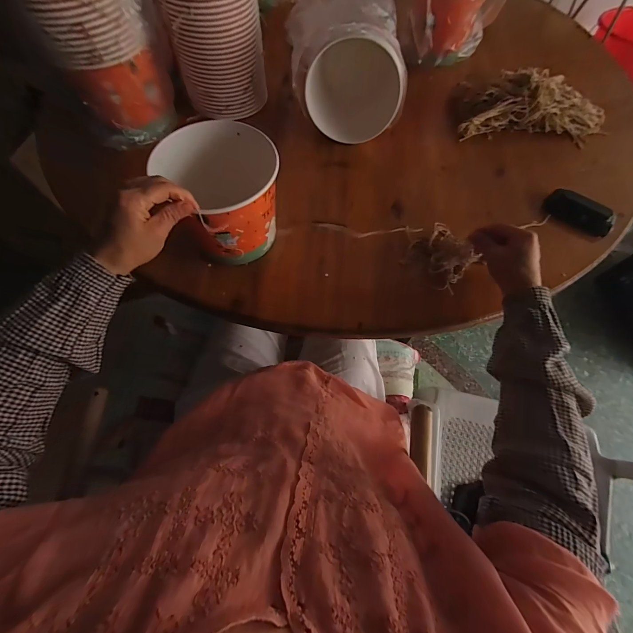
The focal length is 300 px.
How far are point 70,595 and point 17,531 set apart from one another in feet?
0.217

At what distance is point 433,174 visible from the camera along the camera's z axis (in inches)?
22.18

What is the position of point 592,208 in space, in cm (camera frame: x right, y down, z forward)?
(47.0, -18.4, 51.6)

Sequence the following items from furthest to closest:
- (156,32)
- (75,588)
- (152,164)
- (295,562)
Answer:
1. (156,32)
2. (152,164)
3. (295,562)
4. (75,588)

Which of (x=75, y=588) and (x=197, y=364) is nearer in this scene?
(x=75, y=588)

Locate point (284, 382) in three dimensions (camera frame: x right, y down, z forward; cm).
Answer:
(-5.2, 10.9, 50.1)

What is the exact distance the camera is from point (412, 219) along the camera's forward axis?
1.735 feet

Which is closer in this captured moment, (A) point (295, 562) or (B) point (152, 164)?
(A) point (295, 562)

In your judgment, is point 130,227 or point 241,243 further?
point 241,243

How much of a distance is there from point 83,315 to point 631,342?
5.788 ft

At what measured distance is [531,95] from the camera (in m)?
0.572

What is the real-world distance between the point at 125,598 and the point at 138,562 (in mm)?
20

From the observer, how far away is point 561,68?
70.6cm

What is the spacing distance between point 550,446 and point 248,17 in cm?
75.3

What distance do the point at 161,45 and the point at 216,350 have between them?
52.6 centimetres

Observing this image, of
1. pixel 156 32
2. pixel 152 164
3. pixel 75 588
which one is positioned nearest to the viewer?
pixel 75 588

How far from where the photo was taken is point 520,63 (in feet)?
2.357

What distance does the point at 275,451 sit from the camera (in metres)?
0.336

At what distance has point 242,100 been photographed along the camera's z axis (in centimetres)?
59.9

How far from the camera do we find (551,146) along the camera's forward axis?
603 millimetres

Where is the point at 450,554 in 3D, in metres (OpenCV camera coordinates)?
(0.111, 0.197, 0.251)

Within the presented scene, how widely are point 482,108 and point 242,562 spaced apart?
0.803 metres

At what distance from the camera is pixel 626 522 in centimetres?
97.6
